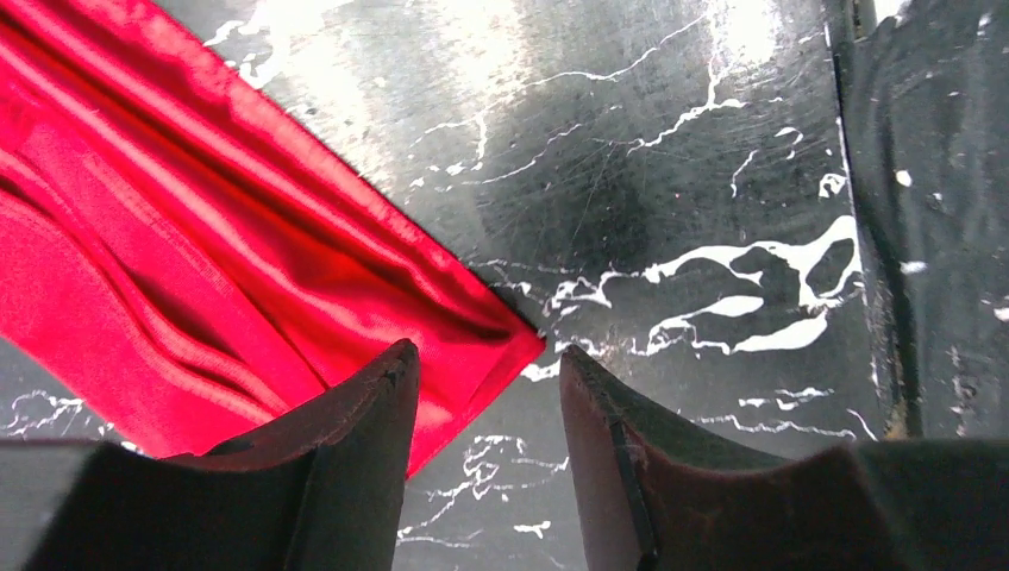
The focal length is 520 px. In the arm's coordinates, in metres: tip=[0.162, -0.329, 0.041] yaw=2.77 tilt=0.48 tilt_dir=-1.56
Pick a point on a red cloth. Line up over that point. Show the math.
Red cloth: pixel (219, 273)
Where the gripper would land: (503, 308)
Error right in the picture ~ -0.104 m
Error up in the picture ~ 0.007 m
Picture right, in the arm's axes = (cos(yaw), sin(yaw)) = (cos(2.77), sin(2.77)) = (-0.932, 0.363)
Picture up, in the arm's axes = (-sin(yaw), cos(yaw)) = (-0.363, -0.932)
Move = error right * picture right + error up * picture up = -0.104 * (-0.932, 0.363) + 0.007 * (-0.363, -0.932) = (0.094, -0.044) m
Goal = tip + move = (0.162, -0.329) + (0.094, -0.044) = (0.256, -0.373) m
Distance to move = sqrt(0.094**2 + (-0.044)**2) = 0.104 m
Lined up to begin with (within 0.02 m)? 0.104 >= 0.02, so no
